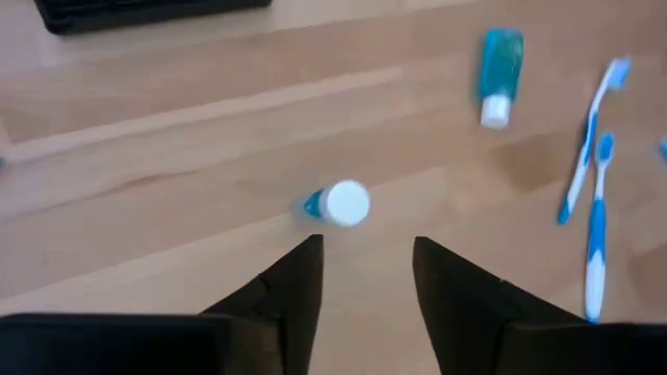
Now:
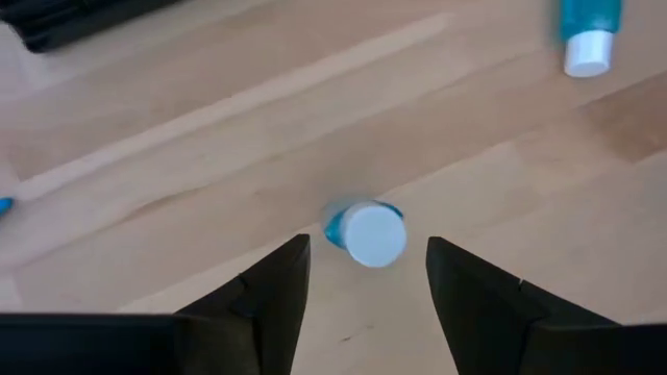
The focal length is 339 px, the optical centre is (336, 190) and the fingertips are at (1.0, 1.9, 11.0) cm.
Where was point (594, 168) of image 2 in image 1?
[497, 195]
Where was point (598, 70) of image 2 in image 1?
[501, 125]
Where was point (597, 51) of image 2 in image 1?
[501, 111]
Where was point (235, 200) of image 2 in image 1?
[217, 186]
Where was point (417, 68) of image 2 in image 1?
[376, 102]
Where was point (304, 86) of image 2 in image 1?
[287, 102]
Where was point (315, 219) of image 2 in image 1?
[285, 209]
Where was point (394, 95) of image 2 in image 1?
[357, 120]
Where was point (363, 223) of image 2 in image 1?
[341, 195]
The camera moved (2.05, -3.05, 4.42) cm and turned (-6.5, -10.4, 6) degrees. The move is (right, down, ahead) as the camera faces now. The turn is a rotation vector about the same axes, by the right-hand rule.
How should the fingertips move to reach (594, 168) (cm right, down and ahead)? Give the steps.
In image 1: (497, 195)
Lens distortion: small
Without the rotation = (497, 195) rotated by (6.5, 10.4, -6) degrees = (580, 132)
Disparity in y = 132 - 168 = -36 px
Pixels from centre = 132 - 190 = -58 px
Depth = (focal length × move down - pixels from centre × move ahead) / disparity = (339 × (-3.05) - (-58) × 4.42) / (-36) = (-1033.95 - (-256.36)) / (-36) = -777.59 / (-36) = 21.6 cm
Right of the camera ≈ 16.7 cm
Down from the camera ≈ -1.5 cm
Offset = (right, down, depth) - fingertips = (16.7, -1.5, 21.6) - (1.0, 1.9, 11.0) = (15.7, -3.4, 10.6) cm
Between the fingers? no
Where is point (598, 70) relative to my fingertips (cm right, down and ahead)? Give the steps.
In image 1: (501, 125)
Lens distortion: small
Without the rotation = (501, 125) rotated by (6.5, 10.4, -6) degrees = (582, 51)
Disparity in y = 51 - 70 = -19 px
Pixels from centre = 51 - 190 = -139 px
Depth = (focal length × move down - pixels from centre × move ahead) / disparity = (339 × (-3.05) - (-139) × 4.42) / (-19) = (-1033.95 - (-614.38)) / (-19) = -419.57 / (-19) = 22.1 cm
Right of the camera ≈ 17.4 cm
Down from the camera ≈ -8.0 cm
Offset = (right, down, depth) - fingertips = (17.4, -8.0, 22.1) - (1.0, 1.9, 11.0) = (16.4, -9.9, 11.1) cm
Between the fingers? no
